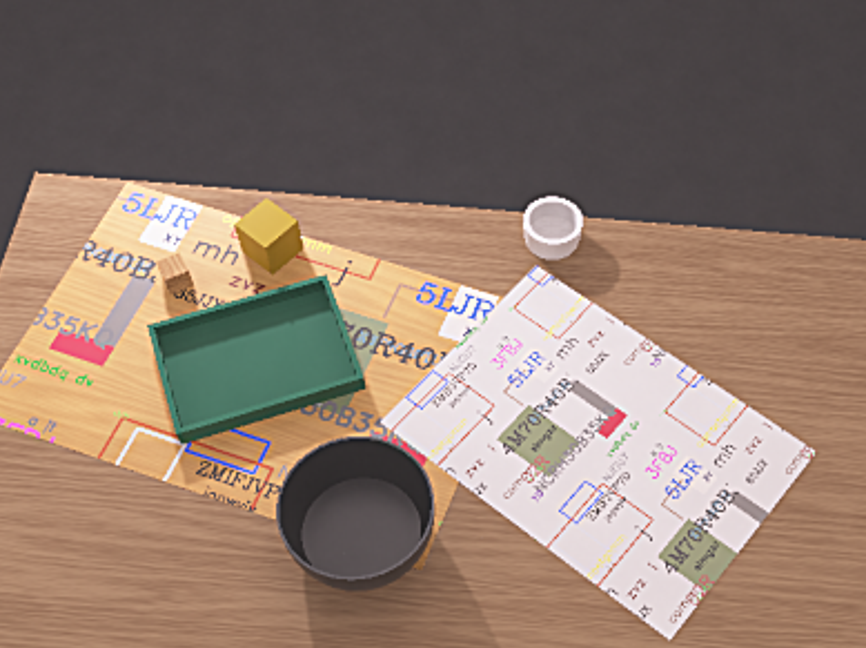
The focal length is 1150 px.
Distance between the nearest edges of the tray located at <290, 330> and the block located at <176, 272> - 0.04 meters
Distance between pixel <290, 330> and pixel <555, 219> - 0.26 meters
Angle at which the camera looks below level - 56°
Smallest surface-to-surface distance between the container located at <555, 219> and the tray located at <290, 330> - 0.18 meters
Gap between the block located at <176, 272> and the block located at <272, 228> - 0.05 meters
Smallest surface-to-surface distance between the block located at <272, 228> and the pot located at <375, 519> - 0.21 meters
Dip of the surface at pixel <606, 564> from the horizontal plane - 0°
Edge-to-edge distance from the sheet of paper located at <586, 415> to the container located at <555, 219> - 0.01 meters
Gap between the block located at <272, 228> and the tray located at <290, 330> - 0.03 meters
